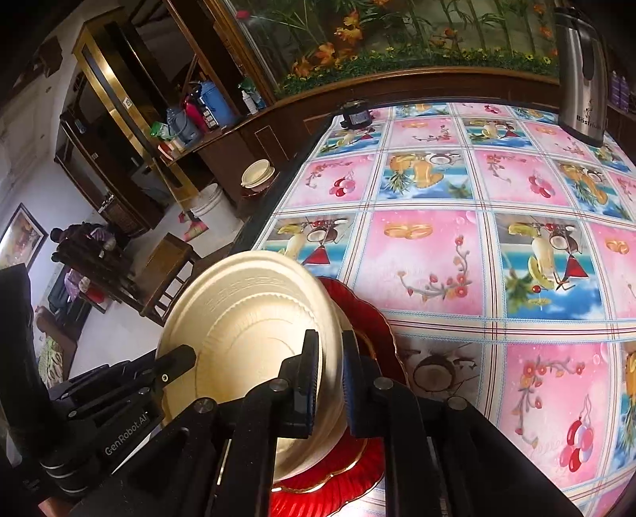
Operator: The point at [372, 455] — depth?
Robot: About 120 mm
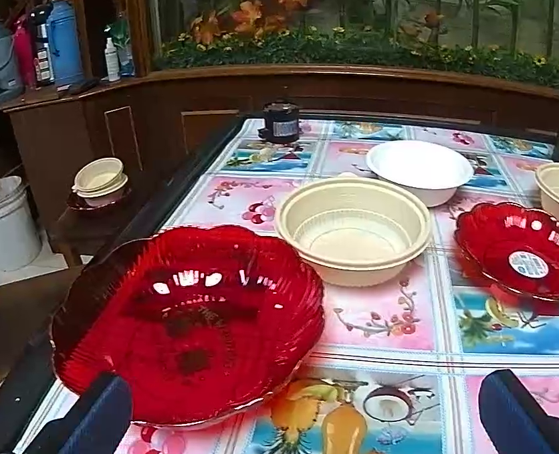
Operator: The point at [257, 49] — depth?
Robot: About 1362 mm
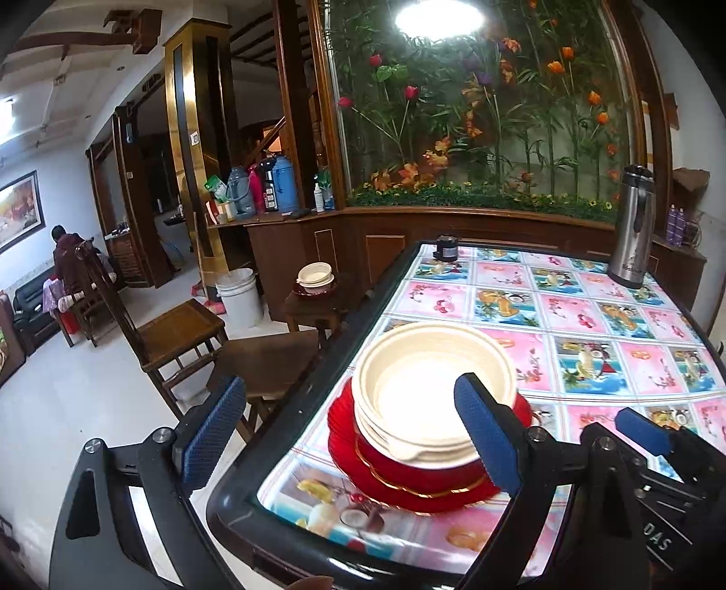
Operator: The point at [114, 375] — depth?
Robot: About 1532 mm
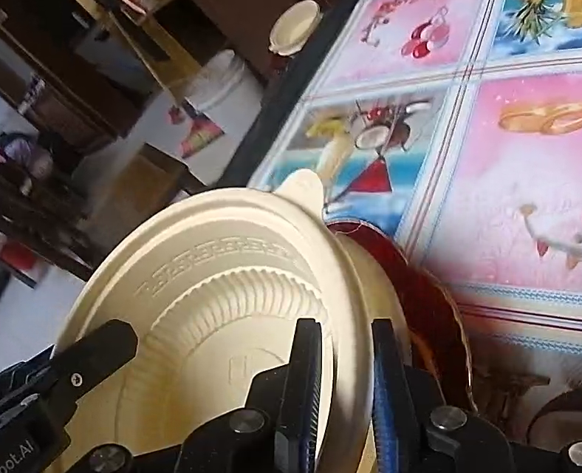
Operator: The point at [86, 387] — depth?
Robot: About 159 mm
